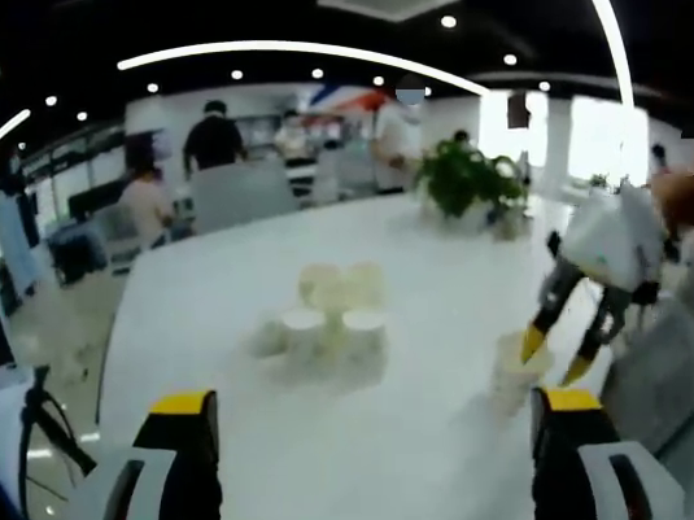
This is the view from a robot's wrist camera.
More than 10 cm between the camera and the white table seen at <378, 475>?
yep

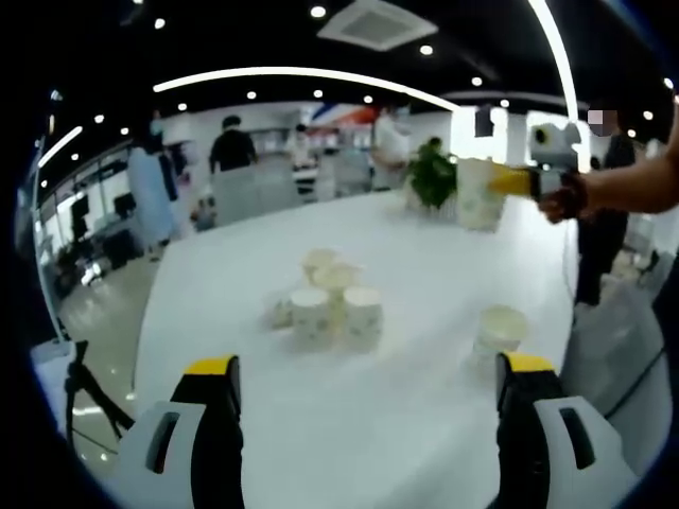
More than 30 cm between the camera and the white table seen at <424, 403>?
nope

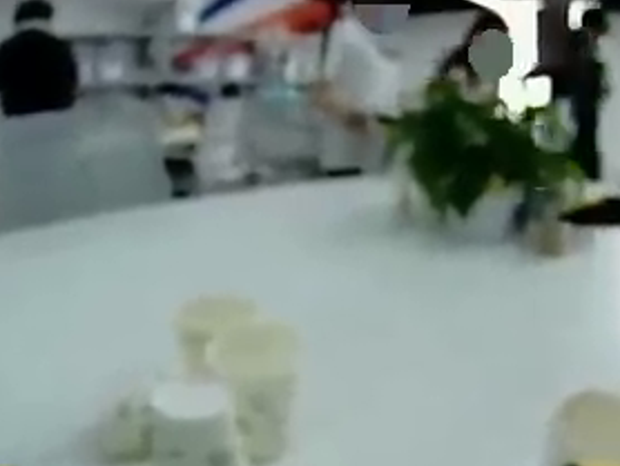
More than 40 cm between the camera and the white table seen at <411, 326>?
yep

